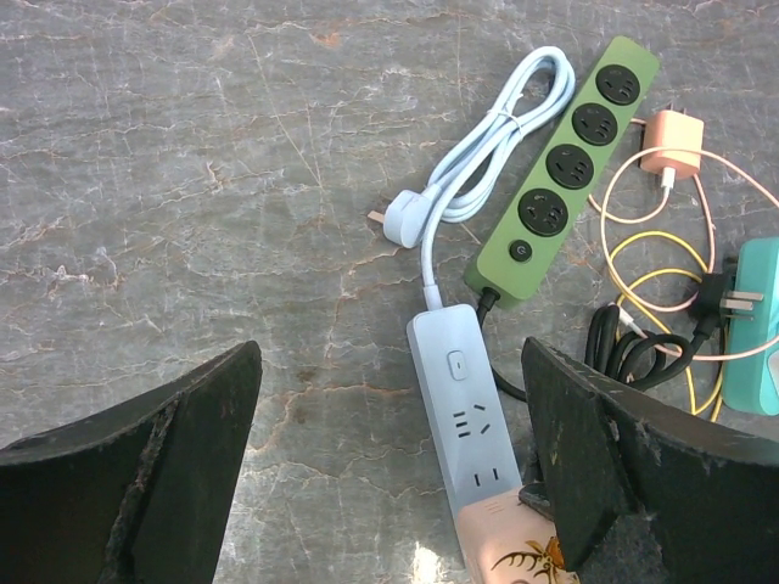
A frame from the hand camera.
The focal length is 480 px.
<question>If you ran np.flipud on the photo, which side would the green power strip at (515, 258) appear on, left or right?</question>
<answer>right</answer>
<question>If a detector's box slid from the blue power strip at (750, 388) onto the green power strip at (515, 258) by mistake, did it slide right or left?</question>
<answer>left</answer>
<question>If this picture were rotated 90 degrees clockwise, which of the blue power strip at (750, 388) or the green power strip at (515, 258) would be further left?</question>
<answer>the blue power strip</answer>
